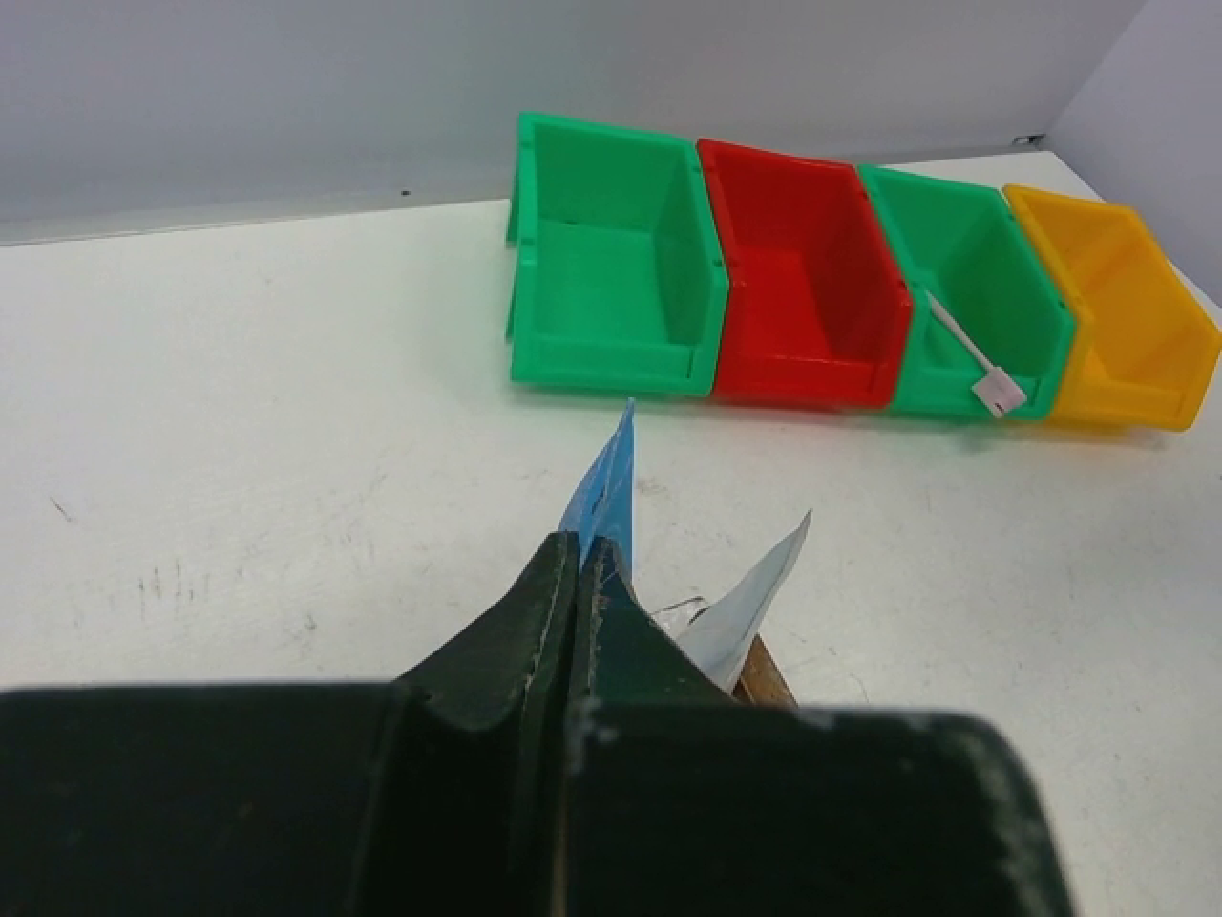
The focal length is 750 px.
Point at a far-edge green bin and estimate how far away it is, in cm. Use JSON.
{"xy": [621, 285], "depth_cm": 52.2}
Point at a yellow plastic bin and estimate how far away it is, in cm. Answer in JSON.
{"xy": [1142, 354], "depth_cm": 55.7}
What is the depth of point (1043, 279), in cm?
50.5
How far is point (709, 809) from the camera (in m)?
0.03
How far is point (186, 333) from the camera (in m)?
0.42
